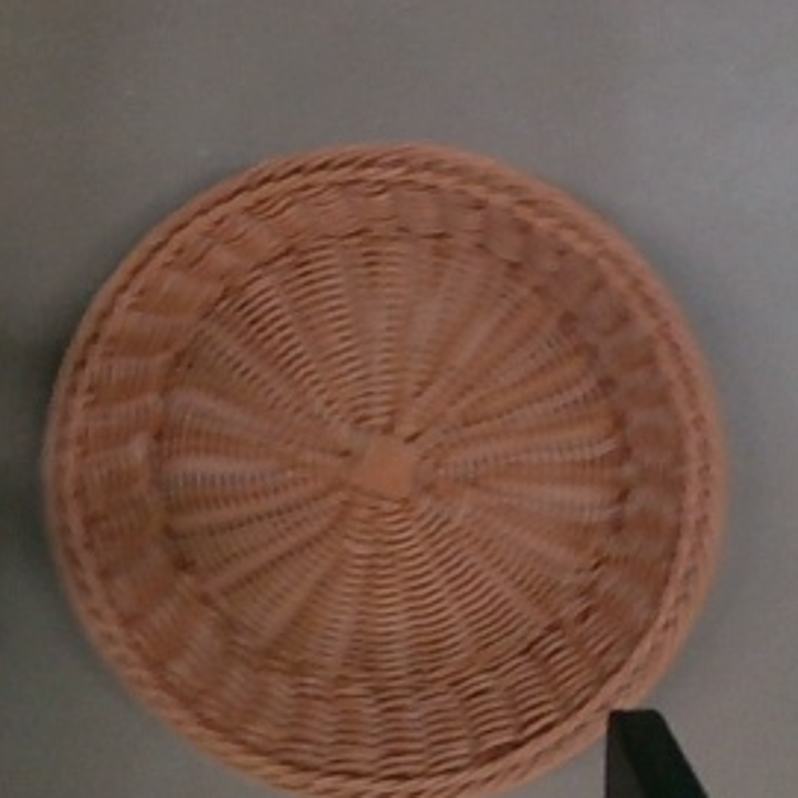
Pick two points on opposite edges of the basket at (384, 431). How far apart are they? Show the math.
Real span ≈ 29.0 cm
Opposite edges: (48, 477), (722, 477)
Apparent span = 722 - 48 = 674 px
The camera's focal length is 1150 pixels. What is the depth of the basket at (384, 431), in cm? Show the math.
Distance from the camera = focal length × real span / apparent span = 1150 × 29.0 / 674 = 49.5 cm
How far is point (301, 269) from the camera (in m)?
0.522
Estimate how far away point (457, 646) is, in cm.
54.3
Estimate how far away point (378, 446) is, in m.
0.531
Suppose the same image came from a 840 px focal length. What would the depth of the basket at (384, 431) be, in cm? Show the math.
Distance from the camera = focal length × real span / apparent span = 840 × 29.0 / 674 = 36.1 cm
